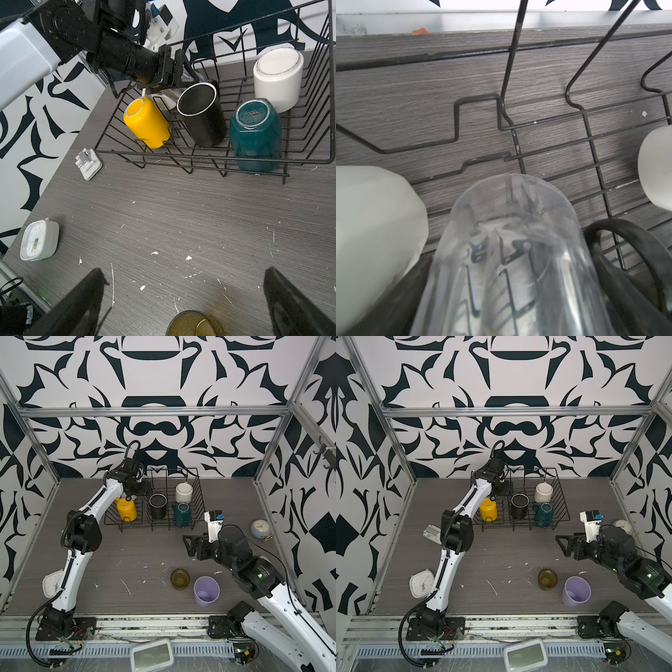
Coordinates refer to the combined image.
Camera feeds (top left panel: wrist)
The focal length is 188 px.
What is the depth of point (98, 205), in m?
0.512
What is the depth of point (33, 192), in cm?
69.4
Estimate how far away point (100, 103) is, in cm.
77.4
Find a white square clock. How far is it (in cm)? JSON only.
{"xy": [40, 240], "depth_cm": 48.3}
